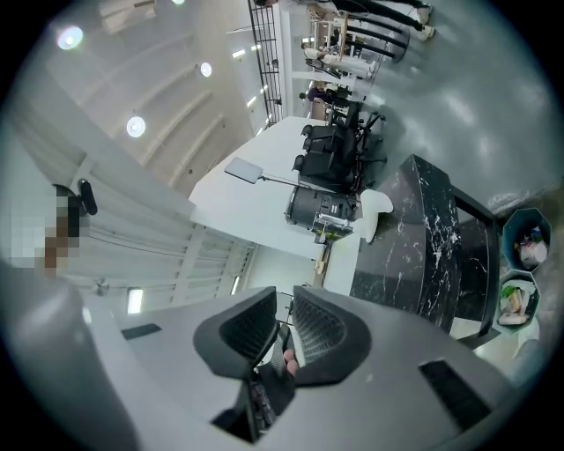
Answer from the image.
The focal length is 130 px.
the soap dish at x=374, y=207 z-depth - 13.6in
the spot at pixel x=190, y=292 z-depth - 100.2in
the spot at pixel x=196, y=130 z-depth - 188.3in
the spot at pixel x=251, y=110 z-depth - 221.0in
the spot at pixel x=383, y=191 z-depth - 14.8in
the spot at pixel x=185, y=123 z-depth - 162.4in
